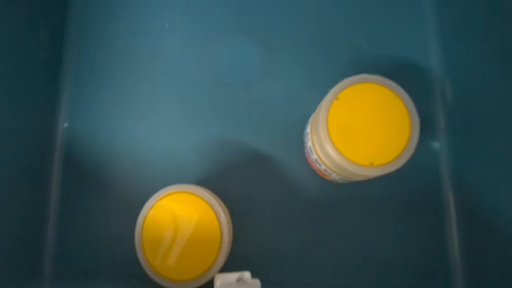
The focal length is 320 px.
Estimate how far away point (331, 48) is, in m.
0.14
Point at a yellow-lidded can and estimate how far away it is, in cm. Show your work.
Pixel: (362, 125)
Edges: (343, 80), (375, 176)
Size in pixels = sqrt((375 - 343)^2 + (176 - 80)^2) = 101 px
Actual size: about 3.3 cm
Distance = focal length * actual size / size in pixels = 320 * 3.3 / 101 = 10.5 cm
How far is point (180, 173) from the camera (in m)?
0.14
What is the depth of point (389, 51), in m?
0.14
